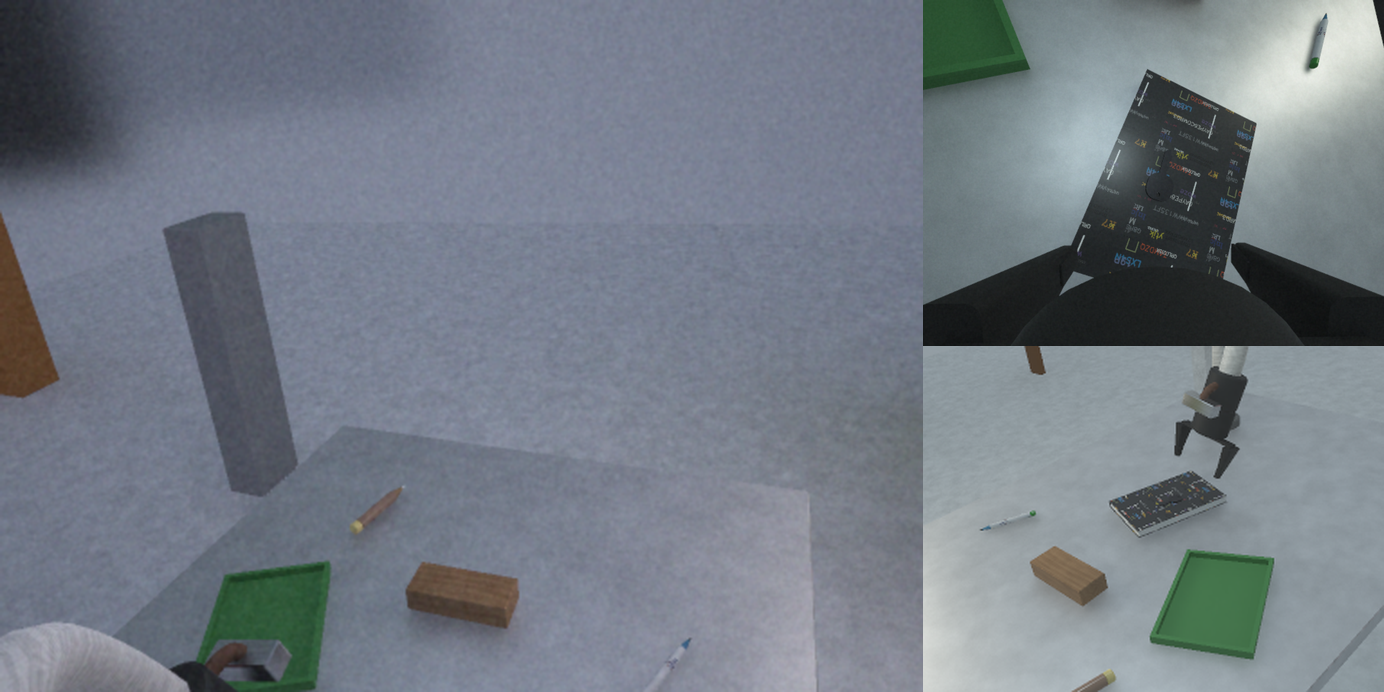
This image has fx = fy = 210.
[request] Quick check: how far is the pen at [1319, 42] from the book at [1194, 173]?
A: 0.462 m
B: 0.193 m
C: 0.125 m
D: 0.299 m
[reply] D: 0.299 m
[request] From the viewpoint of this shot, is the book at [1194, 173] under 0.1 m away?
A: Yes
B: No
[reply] B: No
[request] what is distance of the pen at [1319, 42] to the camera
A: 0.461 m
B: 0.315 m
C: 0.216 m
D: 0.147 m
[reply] B: 0.315 m
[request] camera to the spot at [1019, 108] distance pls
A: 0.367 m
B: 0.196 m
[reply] B: 0.196 m
